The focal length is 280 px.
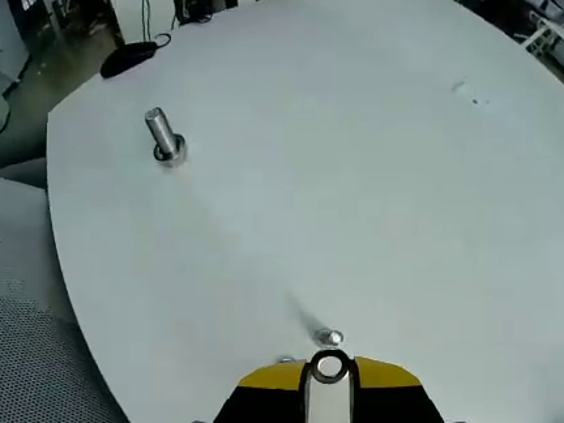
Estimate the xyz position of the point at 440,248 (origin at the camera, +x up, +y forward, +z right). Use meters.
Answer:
(-0.032, 0.224, 0.146)

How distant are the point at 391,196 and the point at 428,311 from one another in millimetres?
114

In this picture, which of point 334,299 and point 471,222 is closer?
point 334,299

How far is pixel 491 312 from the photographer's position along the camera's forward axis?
193mm

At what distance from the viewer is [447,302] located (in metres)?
0.20

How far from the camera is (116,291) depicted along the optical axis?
0.706 feet

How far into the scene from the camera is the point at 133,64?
38.0 centimetres

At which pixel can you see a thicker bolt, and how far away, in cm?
(161,137), 23.9 cm

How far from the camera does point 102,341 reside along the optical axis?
19.4 centimetres

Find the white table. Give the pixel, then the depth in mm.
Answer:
(401, 159), 271 mm

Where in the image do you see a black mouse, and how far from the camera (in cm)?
(133, 55), 37.2 cm

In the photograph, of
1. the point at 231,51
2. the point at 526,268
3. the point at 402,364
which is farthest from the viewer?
the point at 231,51

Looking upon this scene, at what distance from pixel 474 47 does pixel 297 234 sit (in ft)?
2.01

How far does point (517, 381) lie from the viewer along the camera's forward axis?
15.6 cm

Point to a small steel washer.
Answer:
(329, 368)

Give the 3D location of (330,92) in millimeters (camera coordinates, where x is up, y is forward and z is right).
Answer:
(151, 320, 57)

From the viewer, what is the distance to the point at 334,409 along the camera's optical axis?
0.17 meters

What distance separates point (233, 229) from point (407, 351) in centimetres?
18.1

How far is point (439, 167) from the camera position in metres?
0.27

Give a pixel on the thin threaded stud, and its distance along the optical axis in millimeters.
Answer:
(329, 337), 192 millimeters

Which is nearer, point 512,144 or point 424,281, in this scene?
point 424,281

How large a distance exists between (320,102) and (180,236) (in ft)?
0.71
